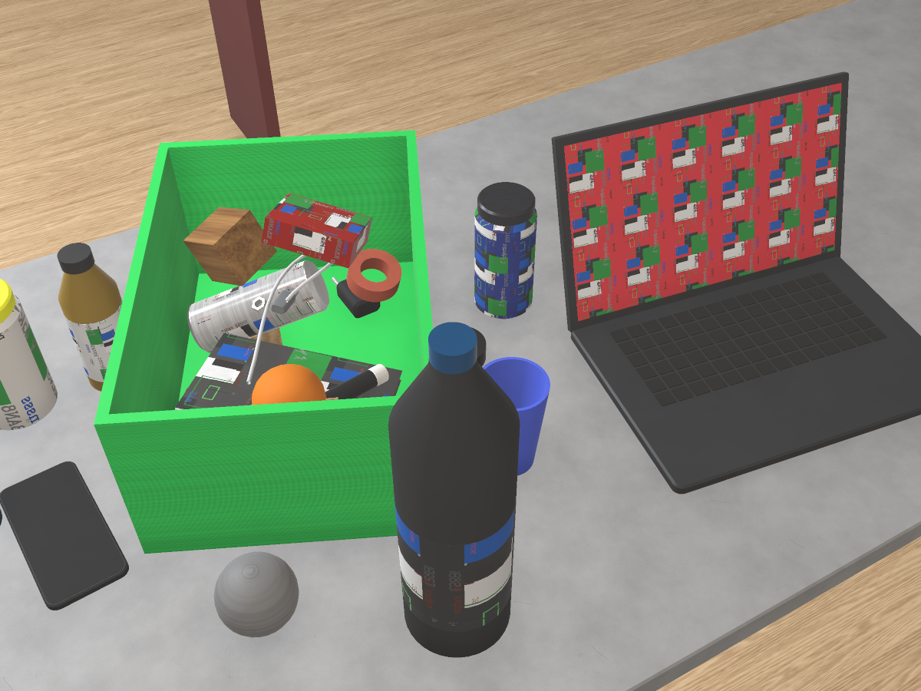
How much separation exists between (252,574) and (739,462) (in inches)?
17.62

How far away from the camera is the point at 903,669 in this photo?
151.6cm

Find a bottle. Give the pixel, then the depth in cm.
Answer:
[455,497], 66.3 cm

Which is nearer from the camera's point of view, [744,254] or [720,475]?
[720,475]

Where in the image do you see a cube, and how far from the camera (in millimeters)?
[229,246], 990 millimeters

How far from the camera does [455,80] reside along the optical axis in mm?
2746

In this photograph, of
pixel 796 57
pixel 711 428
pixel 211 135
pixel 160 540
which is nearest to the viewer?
pixel 160 540

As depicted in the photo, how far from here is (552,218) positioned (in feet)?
3.99

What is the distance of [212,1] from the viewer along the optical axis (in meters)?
2.36

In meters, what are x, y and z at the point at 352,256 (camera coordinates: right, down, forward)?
(-0.101, -0.083, 0.951)

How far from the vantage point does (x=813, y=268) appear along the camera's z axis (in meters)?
1.13

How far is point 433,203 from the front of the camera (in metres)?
1.24

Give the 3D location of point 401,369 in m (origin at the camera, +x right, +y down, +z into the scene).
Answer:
(-0.060, 0.025, 1.034)

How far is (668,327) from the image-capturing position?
1.06m

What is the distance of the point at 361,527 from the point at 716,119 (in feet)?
1.75

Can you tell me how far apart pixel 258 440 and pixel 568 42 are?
2.35 metres

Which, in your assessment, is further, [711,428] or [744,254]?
[744,254]

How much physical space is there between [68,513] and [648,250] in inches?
24.21

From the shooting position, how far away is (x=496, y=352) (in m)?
1.06
